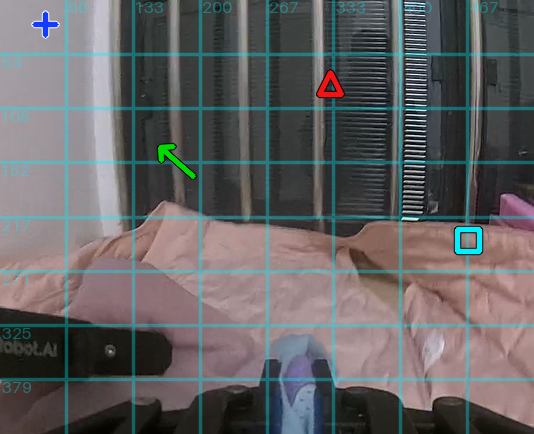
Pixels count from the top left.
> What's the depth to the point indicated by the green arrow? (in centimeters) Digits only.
93.0
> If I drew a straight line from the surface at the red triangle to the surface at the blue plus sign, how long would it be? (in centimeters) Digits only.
59.4
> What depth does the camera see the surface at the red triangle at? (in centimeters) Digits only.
79.6
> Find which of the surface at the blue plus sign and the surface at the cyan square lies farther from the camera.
surface at the blue plus sign
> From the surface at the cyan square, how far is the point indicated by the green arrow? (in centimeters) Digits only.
68.1
